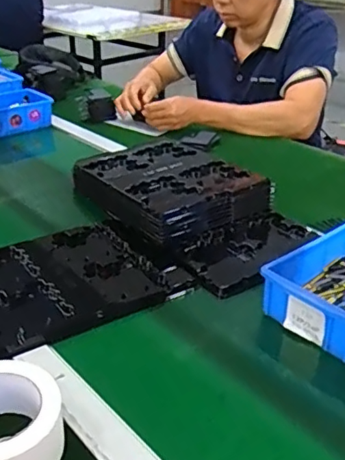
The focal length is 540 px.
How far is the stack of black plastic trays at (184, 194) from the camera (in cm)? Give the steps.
Endpoints: (72, 169), (270, 209)
Actual size ≈ 31.7 cm
Apparent size = √((270 - 72)² + (209 - 169)²) = 202 px
Depth = focal length × actual size / apparent size = 540 × 31.7 / 202 = 84.7 cm
